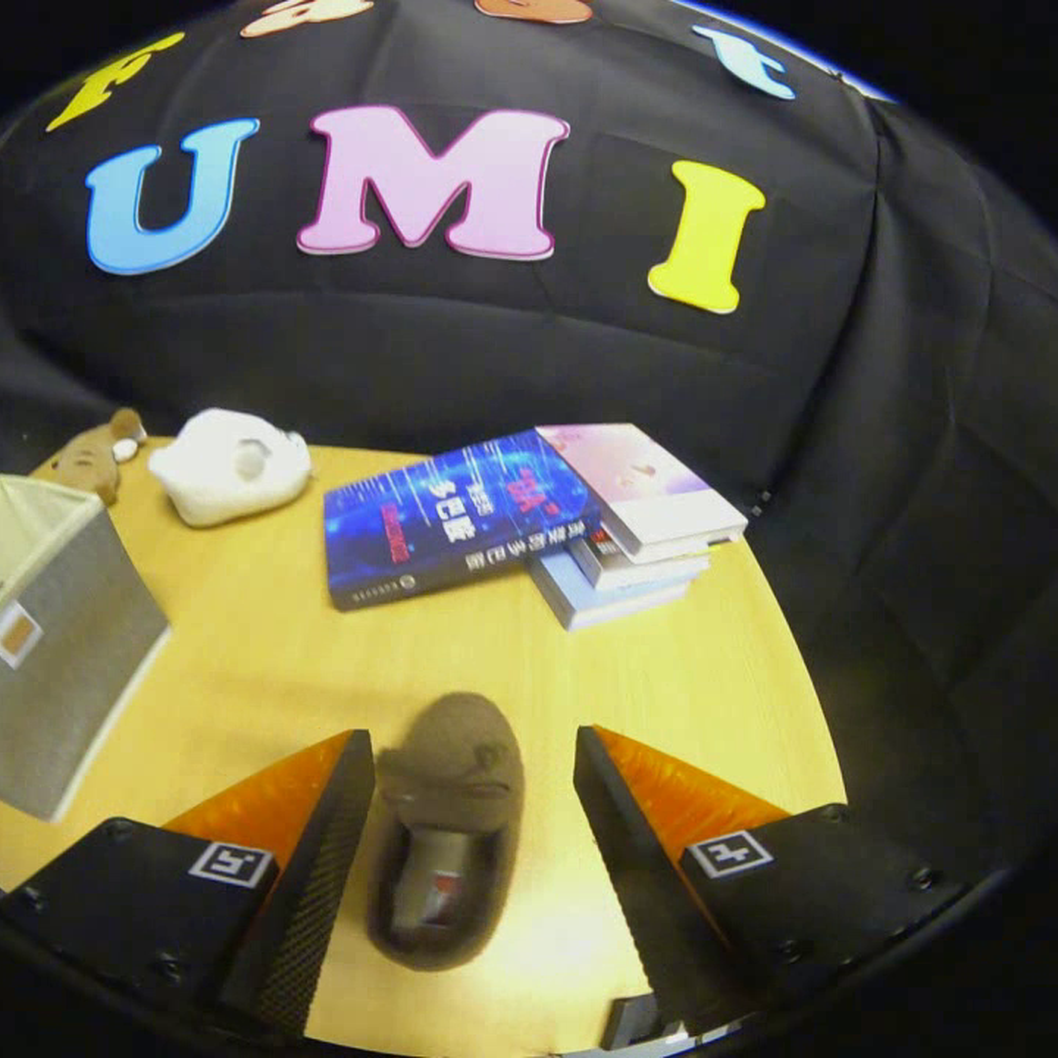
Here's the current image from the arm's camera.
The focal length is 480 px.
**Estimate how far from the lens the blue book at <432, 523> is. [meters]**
0.459 m.

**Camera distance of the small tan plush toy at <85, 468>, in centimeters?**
52.3 cm.

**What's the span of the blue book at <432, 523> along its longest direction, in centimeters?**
26.3 cm.

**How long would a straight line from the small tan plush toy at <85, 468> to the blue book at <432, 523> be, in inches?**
21.1 in.

